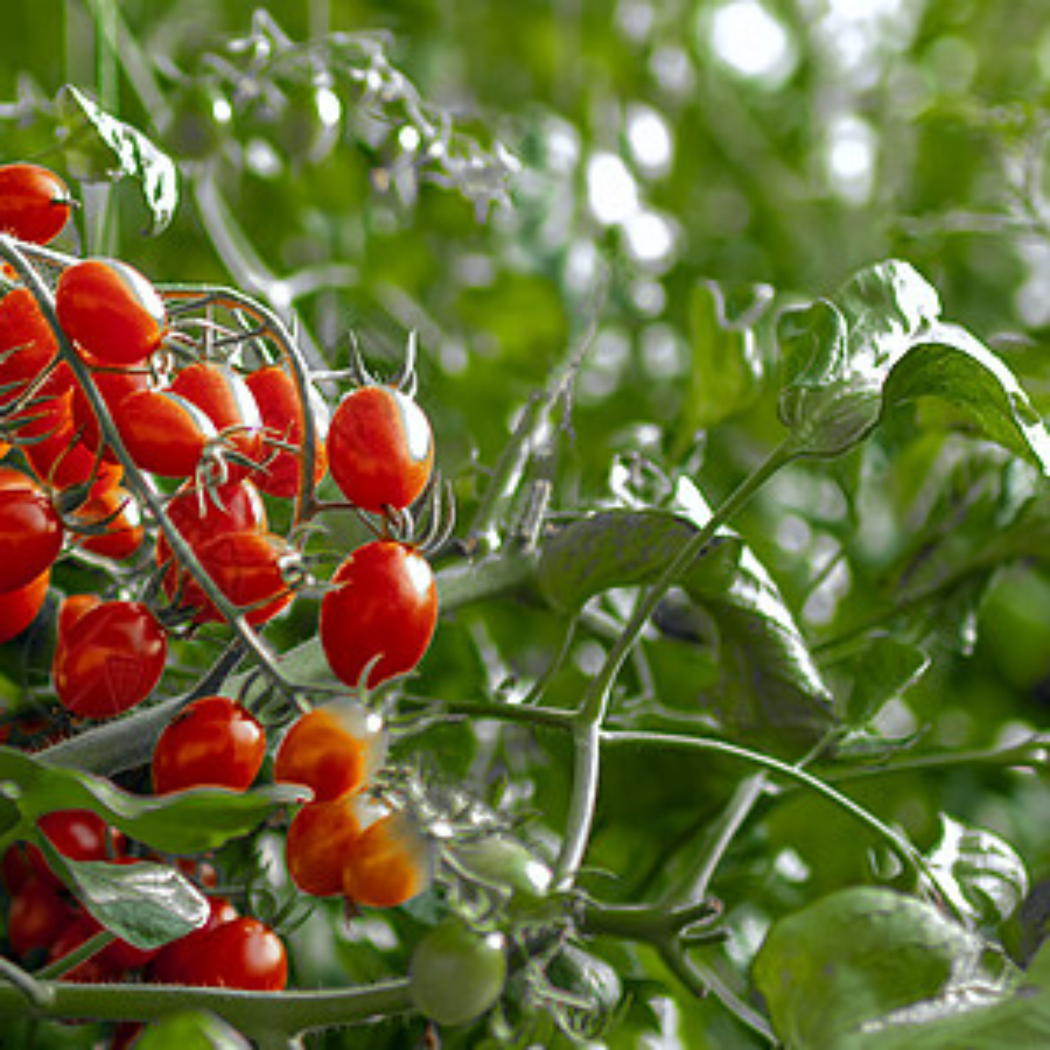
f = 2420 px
To grasp the tomato plant leaf at pixel (120,155), the gripper must open about 1.6 cm.
The physical width of the ripe red tomato at pixel (379,614) comes out to 2.5 cm.
The cluster of cherry tomatoes at pixel (57,481) appears at a camera distance of 58.4 cm.
Ranking the tomato plant leaf at pixel (120,155) and the ripe red tomato at pixel (379,614) by depth, the farther comes out as the tomato plant leaf.
